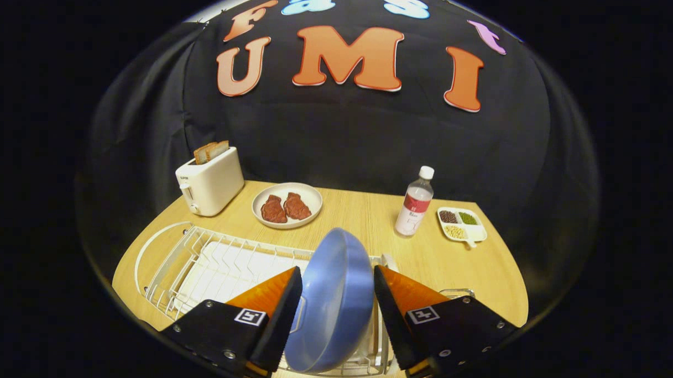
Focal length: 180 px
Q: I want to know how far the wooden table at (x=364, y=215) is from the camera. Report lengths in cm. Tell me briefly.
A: 46.6 cm from the camera.
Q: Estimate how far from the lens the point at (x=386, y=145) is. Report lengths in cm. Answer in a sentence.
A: The depth is 56.8 cm.
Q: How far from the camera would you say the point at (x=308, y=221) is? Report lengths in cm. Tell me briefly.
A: Close to 43.2 cm.
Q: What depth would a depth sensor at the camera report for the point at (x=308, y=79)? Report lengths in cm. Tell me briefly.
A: About 48.4 cm from the camera.
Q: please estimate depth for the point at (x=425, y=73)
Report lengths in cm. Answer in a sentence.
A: I'd estimate 40.6 cm.
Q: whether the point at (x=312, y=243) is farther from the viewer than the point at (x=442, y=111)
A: no
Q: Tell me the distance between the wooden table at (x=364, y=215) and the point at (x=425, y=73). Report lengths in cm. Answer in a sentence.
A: They're about 54.7 cm apart.
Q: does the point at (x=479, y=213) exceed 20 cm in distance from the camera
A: yes
